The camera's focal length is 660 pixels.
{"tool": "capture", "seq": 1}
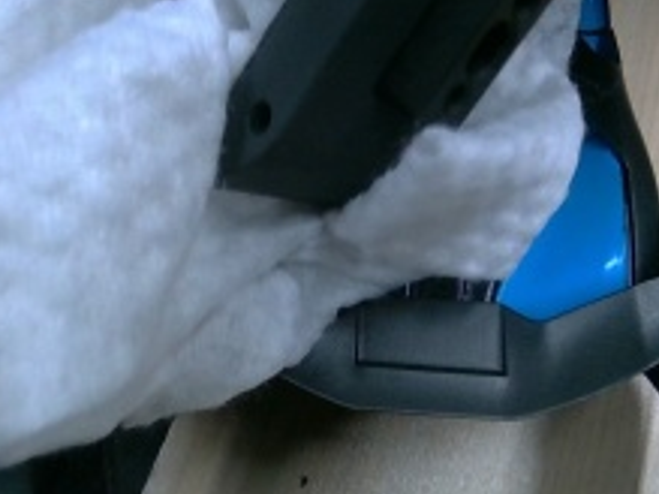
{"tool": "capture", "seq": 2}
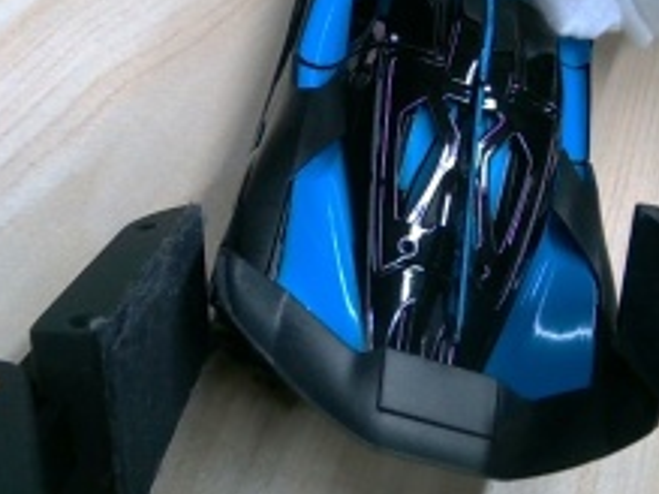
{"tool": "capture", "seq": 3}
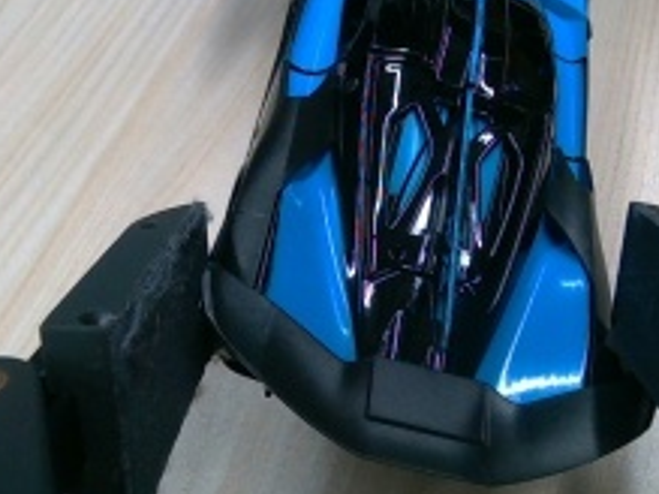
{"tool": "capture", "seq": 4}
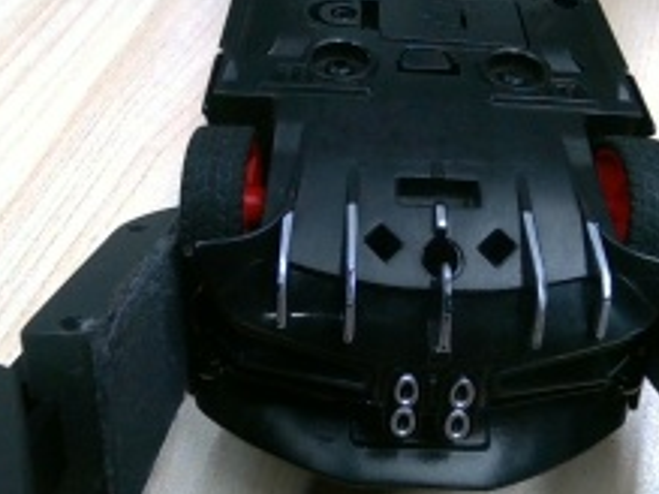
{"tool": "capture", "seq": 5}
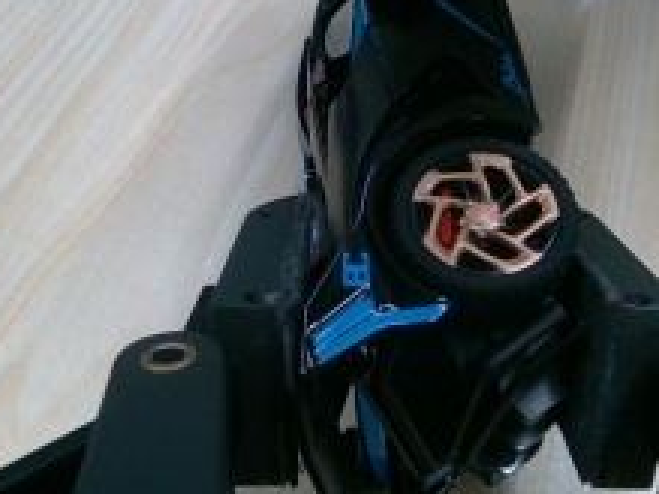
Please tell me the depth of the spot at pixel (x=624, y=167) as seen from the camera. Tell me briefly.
0.153 m from the camera.
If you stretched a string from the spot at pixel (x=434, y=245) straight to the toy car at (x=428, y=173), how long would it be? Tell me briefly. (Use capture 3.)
Roughly 0.011 m.
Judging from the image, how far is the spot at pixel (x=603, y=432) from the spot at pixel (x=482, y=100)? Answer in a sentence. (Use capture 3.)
It comes to 0.049 m.
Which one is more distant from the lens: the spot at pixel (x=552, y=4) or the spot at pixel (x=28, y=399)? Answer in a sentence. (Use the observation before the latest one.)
The spot at pixel (x=552, y=4) is the farther one.
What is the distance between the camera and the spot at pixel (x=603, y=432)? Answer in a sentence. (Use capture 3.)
It's roughly 0.084 m from the lens.
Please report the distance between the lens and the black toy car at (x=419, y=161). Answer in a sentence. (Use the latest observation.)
That's 0.081 m.
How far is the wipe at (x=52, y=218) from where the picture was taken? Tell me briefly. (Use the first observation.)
Somewhere near 0.048 m.
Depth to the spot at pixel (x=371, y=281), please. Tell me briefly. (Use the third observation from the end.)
0.086 m.
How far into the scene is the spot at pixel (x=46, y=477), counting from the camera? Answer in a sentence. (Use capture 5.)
It's roughly 0.067 m from the lens.
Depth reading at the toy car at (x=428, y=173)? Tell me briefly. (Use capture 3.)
Somewhere near 0.092 m.
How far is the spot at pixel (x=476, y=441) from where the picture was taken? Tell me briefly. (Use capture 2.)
About 0.078 m from the camera.
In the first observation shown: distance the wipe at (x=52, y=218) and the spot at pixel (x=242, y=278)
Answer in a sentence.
It comes to 0.023 m.
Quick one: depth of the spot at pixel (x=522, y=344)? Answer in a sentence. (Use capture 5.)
It's about 0.079 m away.
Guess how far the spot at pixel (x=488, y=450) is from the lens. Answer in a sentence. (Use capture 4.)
I'd say 0.080 m.
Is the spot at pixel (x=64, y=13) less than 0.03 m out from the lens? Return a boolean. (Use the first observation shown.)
False
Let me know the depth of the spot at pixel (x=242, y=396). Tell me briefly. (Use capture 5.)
0.077 m, roughly.
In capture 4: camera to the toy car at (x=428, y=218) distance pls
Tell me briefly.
Around 0.073 m.
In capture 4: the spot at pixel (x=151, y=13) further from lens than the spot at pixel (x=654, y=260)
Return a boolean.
True
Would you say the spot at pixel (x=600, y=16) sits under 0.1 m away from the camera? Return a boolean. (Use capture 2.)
False
